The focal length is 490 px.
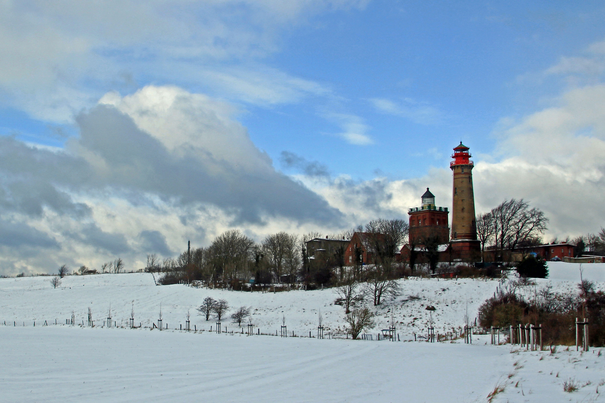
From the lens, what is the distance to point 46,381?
69.3 ft

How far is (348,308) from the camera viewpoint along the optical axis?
190 ft

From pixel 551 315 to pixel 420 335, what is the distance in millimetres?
11803

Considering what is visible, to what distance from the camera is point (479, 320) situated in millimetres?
50312

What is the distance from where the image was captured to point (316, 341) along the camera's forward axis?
137 feet

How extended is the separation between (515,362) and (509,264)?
50.5 metres

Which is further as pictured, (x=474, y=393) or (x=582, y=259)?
(x=582, y=259)

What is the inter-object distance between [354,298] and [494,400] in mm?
44726

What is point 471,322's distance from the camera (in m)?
50.9

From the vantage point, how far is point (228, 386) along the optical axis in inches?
782

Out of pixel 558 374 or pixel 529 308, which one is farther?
pixel 529 308

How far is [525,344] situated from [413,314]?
2238 cm

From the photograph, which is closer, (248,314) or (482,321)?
(482,321)

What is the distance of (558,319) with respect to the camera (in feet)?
123

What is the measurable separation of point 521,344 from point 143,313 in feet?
164

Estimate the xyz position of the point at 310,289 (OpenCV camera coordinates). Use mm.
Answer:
(1236, 12997, 71812)

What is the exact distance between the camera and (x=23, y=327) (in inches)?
2202

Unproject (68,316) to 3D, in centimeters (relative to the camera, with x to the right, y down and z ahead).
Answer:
(-3138, 1553, 6556)

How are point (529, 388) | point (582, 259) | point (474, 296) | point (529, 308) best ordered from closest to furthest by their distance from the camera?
1. point (529, 388)
2. point (529, 308)
3. point (474, 296)
4. point (582, 259)

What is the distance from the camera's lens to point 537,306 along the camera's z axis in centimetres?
4553

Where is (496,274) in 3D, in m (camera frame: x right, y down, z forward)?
(26.01, 9.77, 65.31)

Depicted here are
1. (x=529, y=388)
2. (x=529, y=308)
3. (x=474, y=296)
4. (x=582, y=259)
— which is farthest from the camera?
(x=582, y=259)

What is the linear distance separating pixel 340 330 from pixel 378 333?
382 centimetres
